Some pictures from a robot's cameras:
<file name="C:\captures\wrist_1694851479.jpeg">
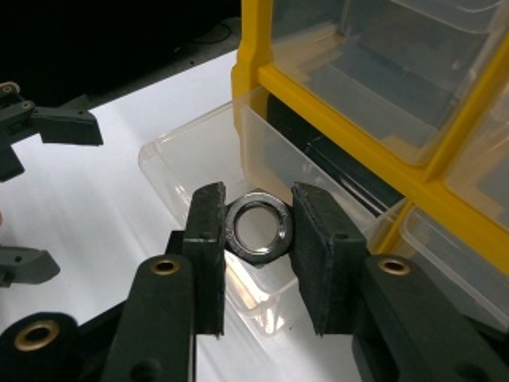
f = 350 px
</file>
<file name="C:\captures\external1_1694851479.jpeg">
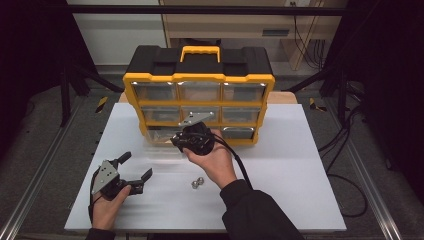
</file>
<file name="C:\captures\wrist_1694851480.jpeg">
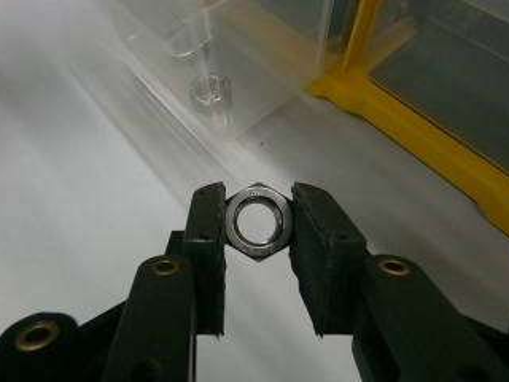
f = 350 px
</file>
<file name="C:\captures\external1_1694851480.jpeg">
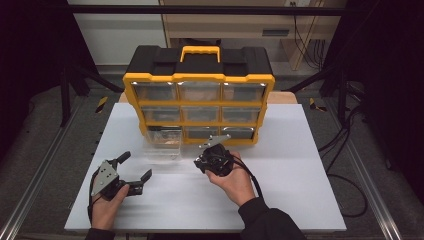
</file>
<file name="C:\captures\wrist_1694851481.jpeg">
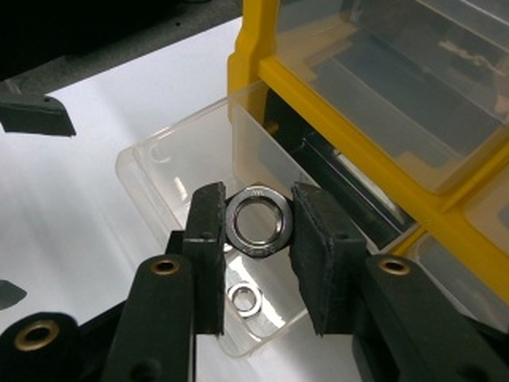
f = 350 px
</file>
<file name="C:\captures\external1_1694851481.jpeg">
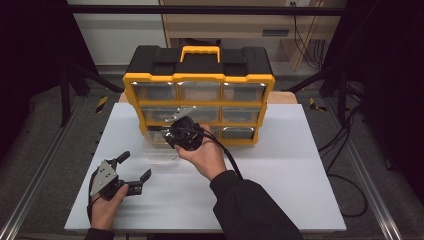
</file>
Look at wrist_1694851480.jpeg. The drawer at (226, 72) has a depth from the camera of 14.0 centimeters.
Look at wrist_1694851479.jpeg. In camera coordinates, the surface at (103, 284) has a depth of 25.5 centimeters.
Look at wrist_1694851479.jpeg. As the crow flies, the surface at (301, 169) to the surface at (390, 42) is 8.2 centimeters.
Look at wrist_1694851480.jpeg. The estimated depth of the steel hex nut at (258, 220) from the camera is 18.6 centimeters.
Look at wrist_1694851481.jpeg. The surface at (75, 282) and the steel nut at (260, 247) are 20.4 centimeters apart.
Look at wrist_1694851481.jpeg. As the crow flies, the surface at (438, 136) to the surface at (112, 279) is 21.8 centimeters.
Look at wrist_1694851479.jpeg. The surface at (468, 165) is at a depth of 14.7 centimeters.
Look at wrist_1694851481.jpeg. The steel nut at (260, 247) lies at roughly 8.7 centimeters from the camera.
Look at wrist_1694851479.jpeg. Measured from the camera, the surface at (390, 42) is 15.1 centimeters away.
